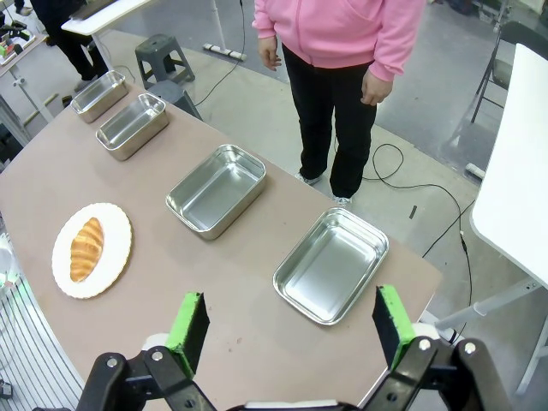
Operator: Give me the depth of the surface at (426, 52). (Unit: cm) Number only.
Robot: 230.7
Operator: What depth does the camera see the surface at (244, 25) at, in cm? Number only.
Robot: 276.2
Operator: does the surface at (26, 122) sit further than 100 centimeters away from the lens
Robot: yep
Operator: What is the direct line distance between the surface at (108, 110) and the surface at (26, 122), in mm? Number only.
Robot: 2510
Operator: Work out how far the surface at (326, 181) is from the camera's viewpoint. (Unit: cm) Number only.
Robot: 173.1
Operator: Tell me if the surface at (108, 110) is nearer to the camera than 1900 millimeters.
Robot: yep
